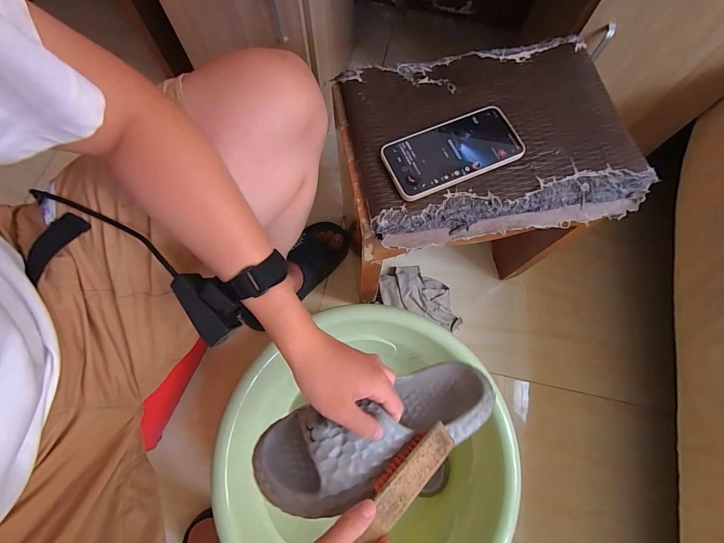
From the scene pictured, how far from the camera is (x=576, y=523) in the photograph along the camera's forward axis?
645 mm

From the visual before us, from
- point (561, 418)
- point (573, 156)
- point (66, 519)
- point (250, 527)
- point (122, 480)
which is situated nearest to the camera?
point (66, 519)

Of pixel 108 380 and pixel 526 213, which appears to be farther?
pixel 526 213

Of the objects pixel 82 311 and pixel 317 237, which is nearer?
pixel 82 311

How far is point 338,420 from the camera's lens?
1.008 feet

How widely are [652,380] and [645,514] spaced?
265 mm

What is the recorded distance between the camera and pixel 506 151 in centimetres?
40.5

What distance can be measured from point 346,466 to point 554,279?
2.309ft

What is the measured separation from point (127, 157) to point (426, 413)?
0.407 metres

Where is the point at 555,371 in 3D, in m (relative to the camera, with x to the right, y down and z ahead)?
(0.434, 0.225, 0.748)

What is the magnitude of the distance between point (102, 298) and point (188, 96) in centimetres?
22.8

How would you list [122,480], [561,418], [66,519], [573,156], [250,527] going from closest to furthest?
[66,519], [122,480], [573,156], [250,527], [561,418]

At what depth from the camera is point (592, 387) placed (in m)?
0.736

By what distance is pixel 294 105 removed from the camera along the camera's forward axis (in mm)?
324

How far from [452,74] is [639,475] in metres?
0.845

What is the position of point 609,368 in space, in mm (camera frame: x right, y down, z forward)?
(557, 219, 751)

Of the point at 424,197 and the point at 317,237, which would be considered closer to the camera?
the point at 424,197

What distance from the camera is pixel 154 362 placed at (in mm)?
399

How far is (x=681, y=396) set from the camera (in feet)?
1.907

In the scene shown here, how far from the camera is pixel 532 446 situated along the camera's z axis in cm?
69.6

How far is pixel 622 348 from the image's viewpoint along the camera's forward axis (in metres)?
0.769

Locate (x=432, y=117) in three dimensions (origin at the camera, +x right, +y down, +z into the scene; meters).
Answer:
(0.090, -0.196, 0.426)

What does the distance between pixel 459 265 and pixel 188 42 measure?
0.789 metres
